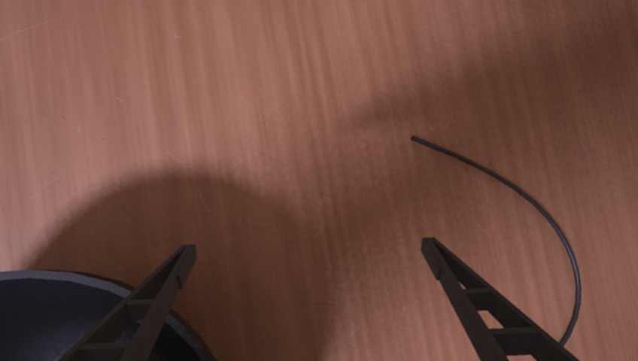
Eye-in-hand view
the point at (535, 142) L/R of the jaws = right
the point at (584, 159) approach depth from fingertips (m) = 0.144
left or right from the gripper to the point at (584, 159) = right
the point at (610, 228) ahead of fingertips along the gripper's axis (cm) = 12.2
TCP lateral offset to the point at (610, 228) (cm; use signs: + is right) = 22.1
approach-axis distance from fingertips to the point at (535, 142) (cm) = 14.4
